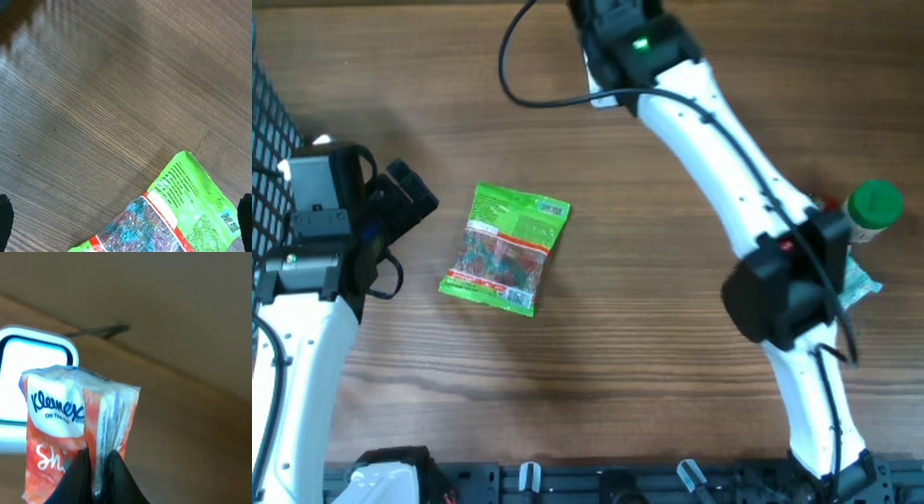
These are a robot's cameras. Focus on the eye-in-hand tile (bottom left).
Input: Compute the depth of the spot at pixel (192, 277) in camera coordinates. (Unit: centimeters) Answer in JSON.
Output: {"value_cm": 24.5}
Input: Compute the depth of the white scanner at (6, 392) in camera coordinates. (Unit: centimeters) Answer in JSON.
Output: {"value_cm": 19.9}
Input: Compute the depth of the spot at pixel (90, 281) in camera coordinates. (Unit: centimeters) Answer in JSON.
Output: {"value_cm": 26.3}
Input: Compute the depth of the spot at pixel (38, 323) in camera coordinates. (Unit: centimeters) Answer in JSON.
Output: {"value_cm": 31.5}
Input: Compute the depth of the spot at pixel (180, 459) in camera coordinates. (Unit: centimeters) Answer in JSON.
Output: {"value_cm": 38.1}
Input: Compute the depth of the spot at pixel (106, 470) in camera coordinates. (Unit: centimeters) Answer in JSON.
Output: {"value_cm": 7.9}
